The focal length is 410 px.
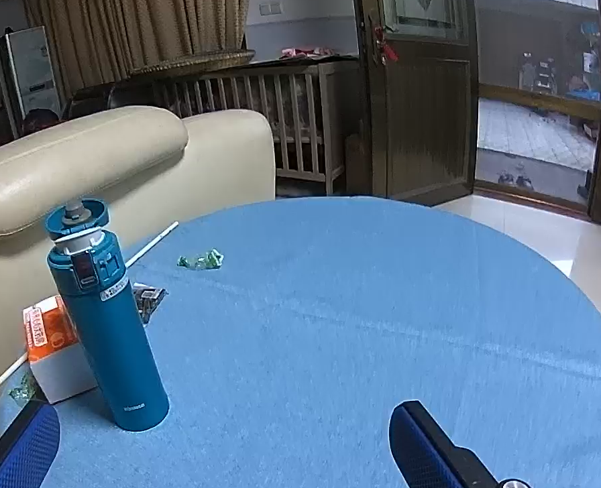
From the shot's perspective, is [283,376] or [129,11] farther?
[129,11]

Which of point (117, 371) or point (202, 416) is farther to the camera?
point (202, 416)

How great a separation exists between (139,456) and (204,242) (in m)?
0.445

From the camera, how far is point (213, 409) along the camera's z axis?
0.391m

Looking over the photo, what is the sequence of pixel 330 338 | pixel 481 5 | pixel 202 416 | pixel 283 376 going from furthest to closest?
pixel 481 5 > pixel 330 338 > pixel 283 376 > pixel 202 416

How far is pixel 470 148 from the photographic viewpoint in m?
2.455

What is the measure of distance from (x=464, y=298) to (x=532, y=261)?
20.5 cm

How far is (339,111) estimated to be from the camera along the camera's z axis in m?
2.261

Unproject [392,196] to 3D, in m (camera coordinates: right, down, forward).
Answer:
(0.511, -0.263, 2.226)

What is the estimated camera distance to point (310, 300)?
0.559m

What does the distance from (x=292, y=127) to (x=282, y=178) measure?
339 millimetres

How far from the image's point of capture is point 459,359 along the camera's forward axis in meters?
0.445

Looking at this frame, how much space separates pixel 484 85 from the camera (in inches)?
94.58

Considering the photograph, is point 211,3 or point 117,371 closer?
point 117,371

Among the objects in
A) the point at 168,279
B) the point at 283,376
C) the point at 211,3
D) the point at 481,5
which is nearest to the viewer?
the point at 283,376

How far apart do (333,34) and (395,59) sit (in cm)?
93.4

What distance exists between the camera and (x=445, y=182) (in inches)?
96.21

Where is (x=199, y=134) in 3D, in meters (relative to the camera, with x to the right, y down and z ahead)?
(-0.223, -0.256, 0.905)

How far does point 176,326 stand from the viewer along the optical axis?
1.694ft

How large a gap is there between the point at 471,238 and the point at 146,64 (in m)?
3.243

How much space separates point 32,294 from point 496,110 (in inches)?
115.42

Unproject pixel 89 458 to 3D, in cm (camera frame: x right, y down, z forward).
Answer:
(-19.9, 20.9, 32.2)

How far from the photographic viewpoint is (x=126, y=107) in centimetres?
74.9
